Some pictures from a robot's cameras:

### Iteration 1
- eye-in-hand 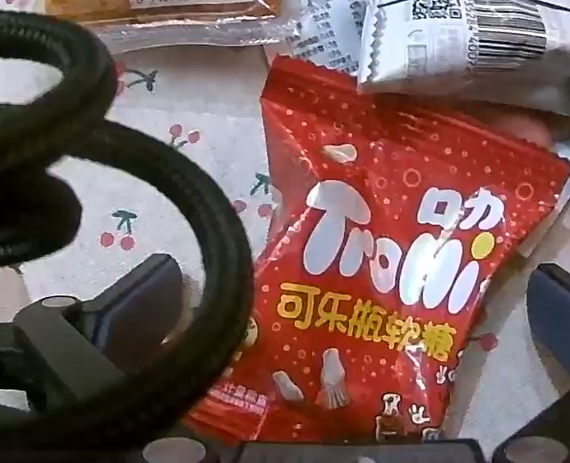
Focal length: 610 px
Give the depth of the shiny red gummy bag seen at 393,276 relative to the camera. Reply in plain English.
That's 149 mm.
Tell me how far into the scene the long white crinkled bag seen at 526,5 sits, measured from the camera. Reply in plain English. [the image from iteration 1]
Close to 138 mm.

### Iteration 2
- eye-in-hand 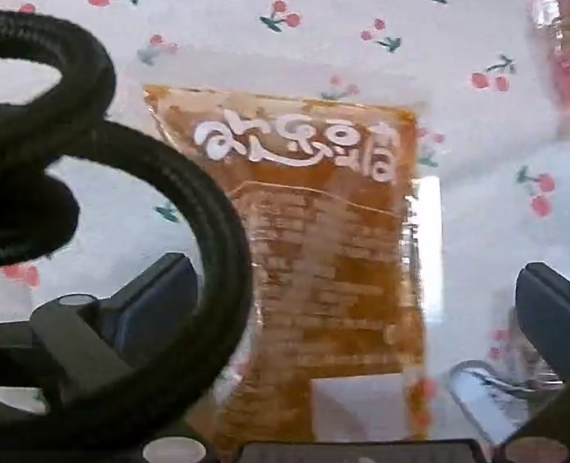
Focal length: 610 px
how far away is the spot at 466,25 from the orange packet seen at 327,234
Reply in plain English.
About 103 mm, straight-line.
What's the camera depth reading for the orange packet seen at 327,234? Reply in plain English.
Roughly 142 mm.
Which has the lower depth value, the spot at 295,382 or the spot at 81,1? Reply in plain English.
The spot at 295,382, by the look of it.
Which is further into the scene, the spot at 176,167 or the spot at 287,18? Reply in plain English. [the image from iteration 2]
I'd go with the spot at 287,18.
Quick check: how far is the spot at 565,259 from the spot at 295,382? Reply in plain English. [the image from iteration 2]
Just about 100 mm.
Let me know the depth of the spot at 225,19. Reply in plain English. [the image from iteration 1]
I'd estimate 162 mm.
